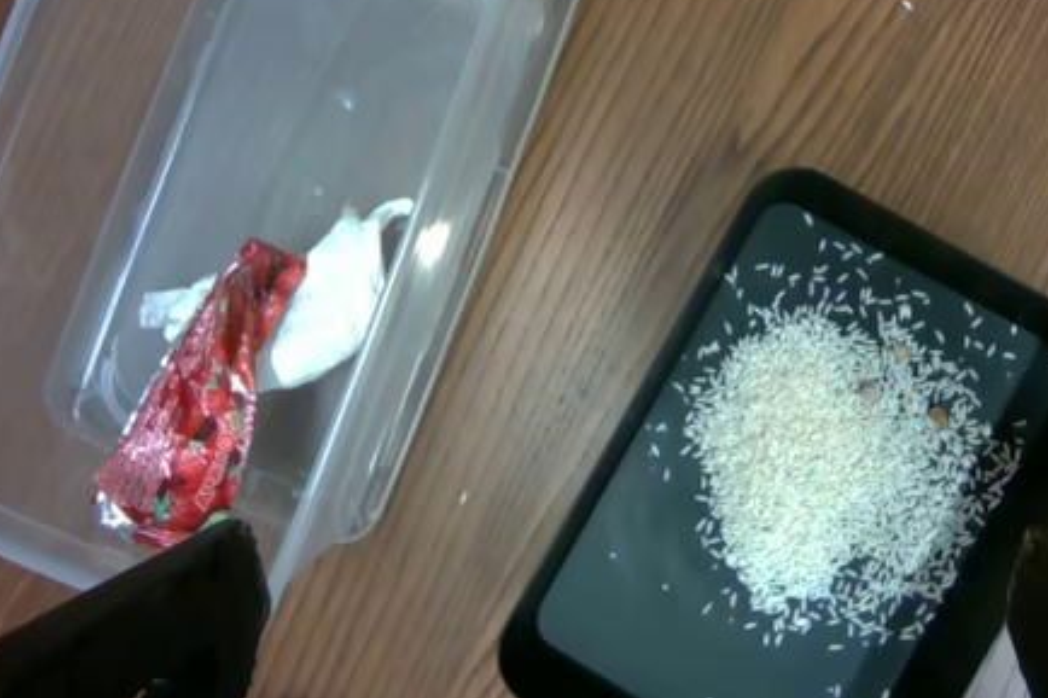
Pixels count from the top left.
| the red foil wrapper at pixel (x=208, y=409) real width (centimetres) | 4 |
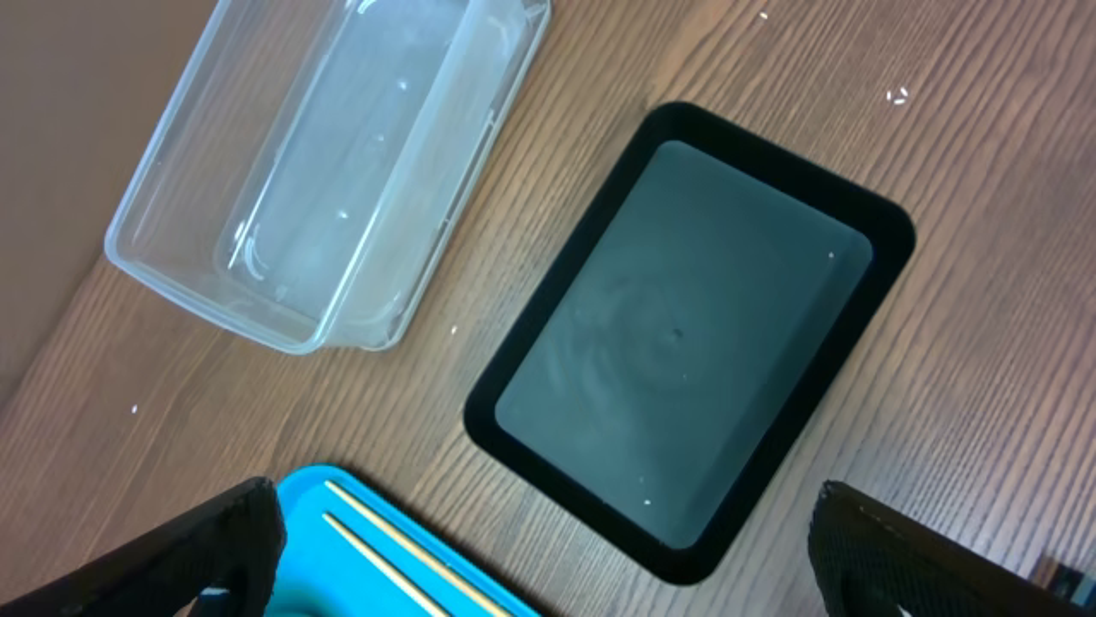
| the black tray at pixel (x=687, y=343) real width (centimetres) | 20 |
